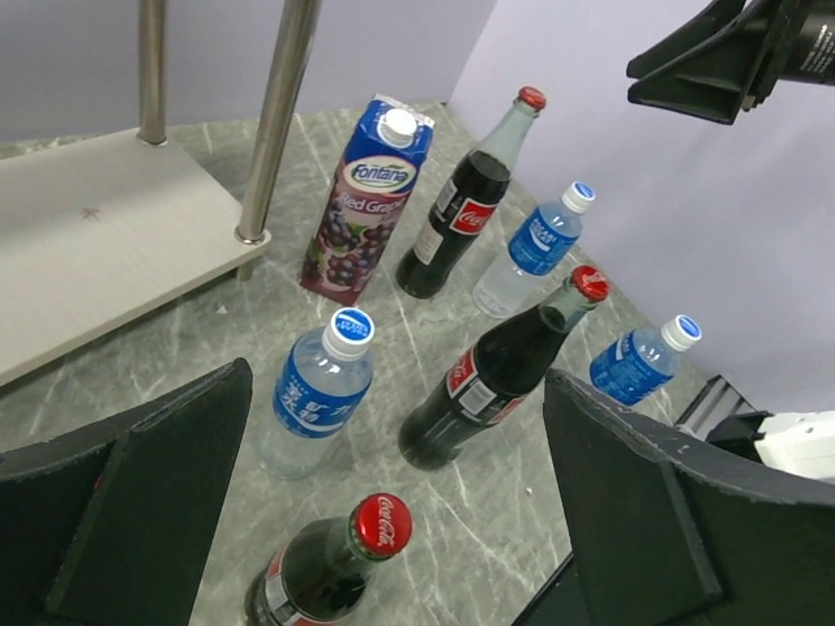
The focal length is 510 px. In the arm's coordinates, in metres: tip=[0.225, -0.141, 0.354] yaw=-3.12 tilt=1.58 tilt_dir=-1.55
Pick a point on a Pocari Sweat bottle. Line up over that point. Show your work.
Pocari Sweat bottle: pixel (322, 384)
Spot straight below the gripper: (267, 561)
Offset right in the image ≈ 0.010 m
Offset up in the image ≈ 0.104 m
Image right, in the arm's axes = (cos(yaw), sin(yaw)) = (cos(-3.12), sin(-3.12)) = (-1.000, -0.022)
Image up, in the arm's axes = (-sin(yaw), cos(yaw)) = (0.022, -1.000)
Move = offset right × image right + offset up × image up = 0.010 × (-1.000, -0.022) + 0.104 × (0.022, -1.000) = (-0.008, -0.104) m
Target = tip + move = (0.225, -0.141) + (-0.008, -0.104) = (0.217, -0.245) m
Distance to move = √((-0.008)² + (-0.104)²) = 0.104 m
Already lined up (within 0.02 m)? 0.104 ≥ 0.02, so no
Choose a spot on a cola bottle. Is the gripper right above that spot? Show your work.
Cola bottle: pixel (471, 194)
Spot straight below the gripper: (267, 561)
Offset right in the image ≈ 0.133 m
Offset up in the image ≈ 0.359 m
Image right, in the arm's axes = (cos(yaw), sin(yaw)) = (cos(-3.12), sin(-3.12)) = (-1.000, -0.022)
Image up, in the arm's axes = (-sin(yaw), cos(yaw)) = (0.022, -1.000)
Move = offset right × image right + offset up × image up = 0.133 × (-1.000, -0.022) + 0.359 × (0.022, -1.000) = (-0.125, -0.362) m
Target = tip + move = (0.225, -0.141) + (-0.125, -0.362) = (0.100, -0.503) m
Distance to move = √((-0.125)² + (-0.362)²) = 0.383 m
Lined up (within 0.02 m)? 0.383 ≥ 0.02, so no
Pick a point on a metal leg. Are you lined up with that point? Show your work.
Metal leg: pixel (303, 20)
Spot straight below the gripper: (267, 561)
Offset right in the image ≈ -0.065 m, after correcting for the viewing angle (in raw pixels, the point is right of the landing spot)
Offset up in the image ≈ 0.305 m
Image right, in the arm's axes = (cos(yaw), sin(yaw)) = (cos(-3.12), sin(-3.12)) = (-1.000, -0.022)
Image up, in the arm's axes = (-sin(yaw), cos(yaw)) = (0.022, -1.000)
Move = offset right × image right + offset up × image up = -0.065 × (-1.000, -0.022) + 0.305 × (0.022, -1.000) = (0.072, -0.304) m
Target = tip + move = (0.225, -0.141) + (0.072, -0.304) = (0.297, -0.445) m
Distance to move = √(0.072² + (-0.304)²) = 0.312 m
Lined up (within 0.02 m)? 0.312 ≥ 0.02, so no
